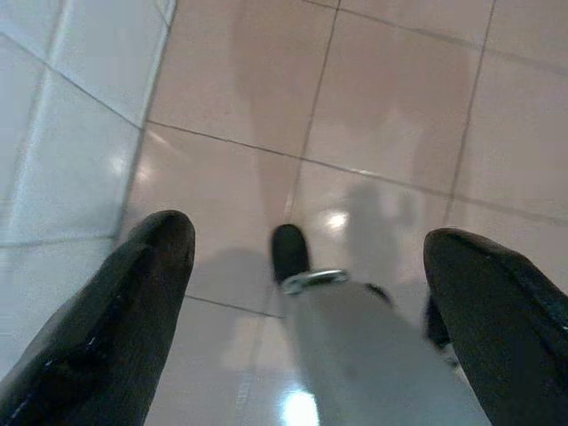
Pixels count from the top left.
**Question:** Which has the larger distance to the camera, pixel (239, 298) or pixel (499, 264)?
**Answer:** pixel (239, 298)

**Question:** how far away is pixel (216, 62) from the camera in this shot
(in centimetres)
**Answer:** 62.6

**Question:** Using depth, how far is pixel (216, 62) from pixel (499, 264)? (in centimetres)
**Answer:** 63.7

**Question:** Nearer to camera: pixel (256, 289), or pixel (480, 390)?
**Answer:** pixel (480, 390)

**Question:** Tell me how far it is between pixel (256, 289) and pixel (239, 298). (in centimetres)
**Answer:** 3.3

**Question:** Camera-to-pixel (312, 242) range? (in centimetres)
**Answer:** 64.4

**Question:** What's the spatial distance between pixel (312, 242) and pixel (265, 259)? (in centimetres)
**Answer:** 8.9

